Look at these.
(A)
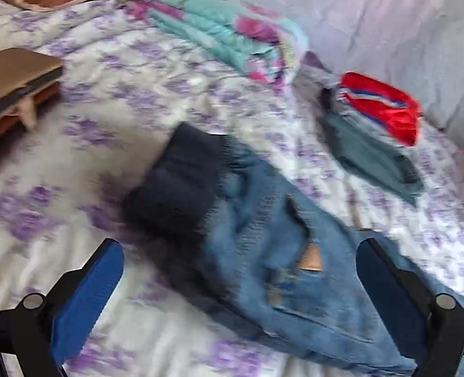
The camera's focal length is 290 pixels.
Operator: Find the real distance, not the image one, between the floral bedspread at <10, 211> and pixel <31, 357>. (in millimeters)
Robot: 131mm.
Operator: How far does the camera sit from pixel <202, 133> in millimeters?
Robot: 218mm.
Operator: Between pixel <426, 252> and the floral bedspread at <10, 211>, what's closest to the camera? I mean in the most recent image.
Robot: The floral bedspread at <10, 211>.
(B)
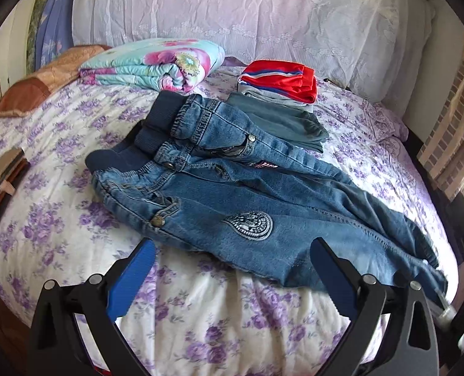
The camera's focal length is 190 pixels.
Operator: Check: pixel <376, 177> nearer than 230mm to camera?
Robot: No.
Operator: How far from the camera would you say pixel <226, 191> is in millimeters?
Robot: 258mm.
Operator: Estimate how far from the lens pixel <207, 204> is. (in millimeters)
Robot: 242mm.
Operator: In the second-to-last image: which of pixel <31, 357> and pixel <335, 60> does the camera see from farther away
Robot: Pixel <335, 60>.
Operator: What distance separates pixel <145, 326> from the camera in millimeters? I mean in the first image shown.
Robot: 140mm.
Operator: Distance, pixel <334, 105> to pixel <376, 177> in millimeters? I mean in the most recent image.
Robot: 387mm.
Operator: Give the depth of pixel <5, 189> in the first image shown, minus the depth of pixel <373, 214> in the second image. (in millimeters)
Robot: -116mm.
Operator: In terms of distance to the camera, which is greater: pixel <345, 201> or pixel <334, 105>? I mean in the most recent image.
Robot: Pixel <334, 105>.
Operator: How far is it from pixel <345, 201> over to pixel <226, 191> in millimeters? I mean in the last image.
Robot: 197mm.
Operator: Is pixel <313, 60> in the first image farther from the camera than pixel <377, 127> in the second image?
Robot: Yes.
